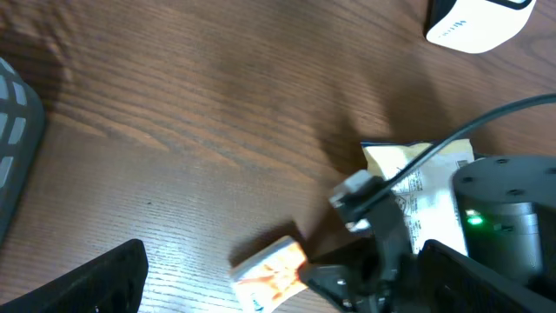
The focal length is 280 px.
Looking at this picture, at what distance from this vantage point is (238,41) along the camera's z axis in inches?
11.71

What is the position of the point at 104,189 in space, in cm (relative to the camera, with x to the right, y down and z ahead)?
(-17.1, 3.2, 27.3)

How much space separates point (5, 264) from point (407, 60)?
0.464m

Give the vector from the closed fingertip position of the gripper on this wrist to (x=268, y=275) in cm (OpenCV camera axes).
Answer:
(-1.1, 8.1, 17.8)

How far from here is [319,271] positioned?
246 millimetres

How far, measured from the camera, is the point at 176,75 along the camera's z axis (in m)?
0.285

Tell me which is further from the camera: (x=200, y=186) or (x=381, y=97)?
(x=381, y=97)

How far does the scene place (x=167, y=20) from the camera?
0.284 metres

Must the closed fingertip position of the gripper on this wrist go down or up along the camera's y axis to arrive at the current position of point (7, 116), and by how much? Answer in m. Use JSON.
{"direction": "up", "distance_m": 0.063}

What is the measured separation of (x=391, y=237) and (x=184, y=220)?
0.196 meters

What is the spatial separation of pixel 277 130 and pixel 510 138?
0.309 meters

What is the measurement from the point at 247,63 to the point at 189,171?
129 mm

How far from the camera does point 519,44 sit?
36.8 cm

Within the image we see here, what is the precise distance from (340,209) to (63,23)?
308mm

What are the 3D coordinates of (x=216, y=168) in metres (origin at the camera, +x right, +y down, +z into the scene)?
(-0.066, 0.011, 0.293)

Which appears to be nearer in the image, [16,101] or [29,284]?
[16,101]

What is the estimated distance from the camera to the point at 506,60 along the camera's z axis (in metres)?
0.364

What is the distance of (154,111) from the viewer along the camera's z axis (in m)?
0.281

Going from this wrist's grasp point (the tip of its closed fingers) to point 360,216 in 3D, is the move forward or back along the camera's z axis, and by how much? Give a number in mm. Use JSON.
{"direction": "forward", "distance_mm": 117}

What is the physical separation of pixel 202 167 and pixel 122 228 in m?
0.097

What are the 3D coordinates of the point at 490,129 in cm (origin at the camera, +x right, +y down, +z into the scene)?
(27.0, -3.5, 35.9)

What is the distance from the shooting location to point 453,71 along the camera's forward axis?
1.143 ft

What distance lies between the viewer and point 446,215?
0.969 ft

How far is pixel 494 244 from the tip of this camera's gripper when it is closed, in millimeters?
130

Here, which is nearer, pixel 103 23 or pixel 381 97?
pixel 103 23
